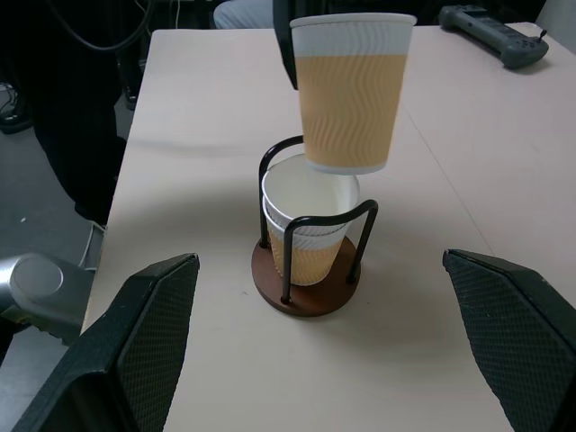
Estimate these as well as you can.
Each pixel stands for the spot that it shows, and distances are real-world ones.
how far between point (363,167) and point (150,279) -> 16.2 cm
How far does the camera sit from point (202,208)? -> 38.7 cm
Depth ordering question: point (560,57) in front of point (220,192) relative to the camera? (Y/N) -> N
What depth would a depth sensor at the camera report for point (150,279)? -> 7.7 cm
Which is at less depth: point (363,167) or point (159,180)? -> point (363,167)
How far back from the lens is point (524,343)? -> 7.0 cm
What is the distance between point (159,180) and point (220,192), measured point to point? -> 7.5 cm
